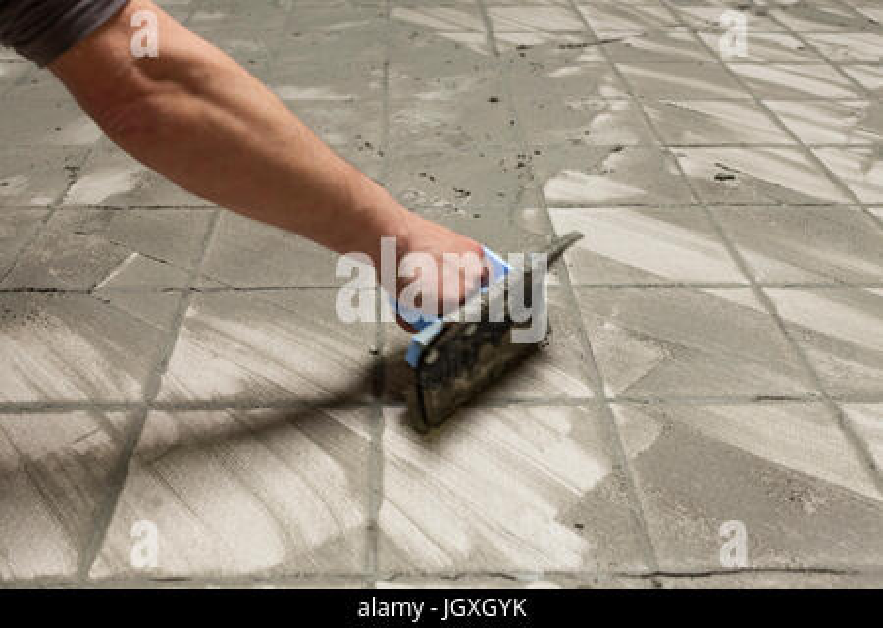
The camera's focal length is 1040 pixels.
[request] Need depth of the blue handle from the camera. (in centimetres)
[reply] around 92.4 cm
